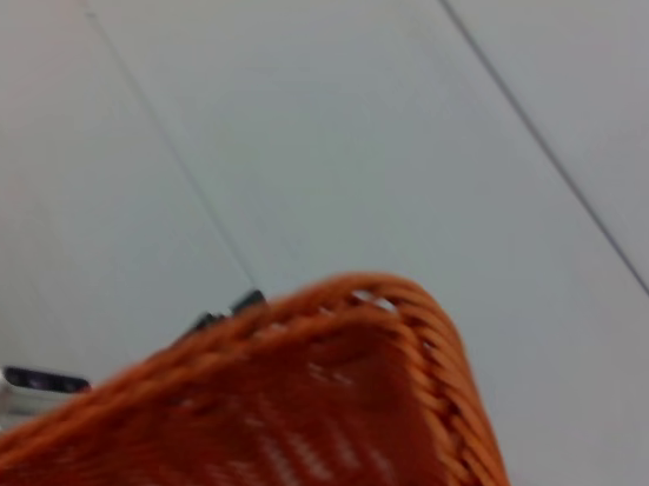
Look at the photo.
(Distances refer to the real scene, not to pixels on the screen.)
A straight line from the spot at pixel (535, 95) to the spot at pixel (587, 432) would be 9.0 inches long.
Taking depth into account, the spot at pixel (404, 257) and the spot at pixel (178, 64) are 10.3 inches apart.
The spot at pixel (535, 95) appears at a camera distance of 18.8 inches.
